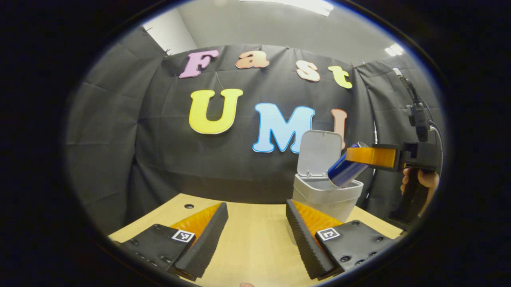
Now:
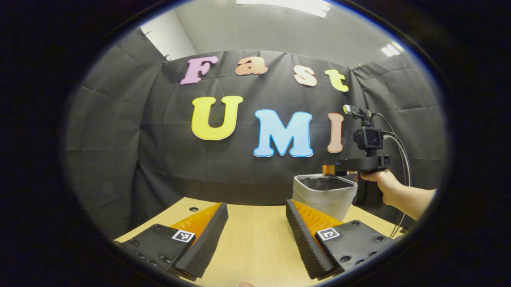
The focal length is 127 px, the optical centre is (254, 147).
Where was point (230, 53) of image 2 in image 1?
[231, 47]
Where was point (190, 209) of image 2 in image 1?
[185, 205]
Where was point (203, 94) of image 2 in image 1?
[202, 87]
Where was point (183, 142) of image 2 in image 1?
[181, 136]
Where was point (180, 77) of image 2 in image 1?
[180, 70]
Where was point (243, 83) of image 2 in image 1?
[244, 76]
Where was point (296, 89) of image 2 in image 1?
[298, 84]
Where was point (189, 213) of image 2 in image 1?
[187, 212]
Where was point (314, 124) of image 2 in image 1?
[317, 120]
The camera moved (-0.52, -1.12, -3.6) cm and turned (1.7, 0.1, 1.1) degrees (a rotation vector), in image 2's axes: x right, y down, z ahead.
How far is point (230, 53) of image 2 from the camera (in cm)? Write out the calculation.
In image 1: (231, 47)
Lens distortion: too large to triangulate
Depth ≈ 85.5 cm
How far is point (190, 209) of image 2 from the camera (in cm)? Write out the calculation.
In image 1: (185, 205)
Lens distortion: too large to triangulate
Depth ≈ 61.9 cm
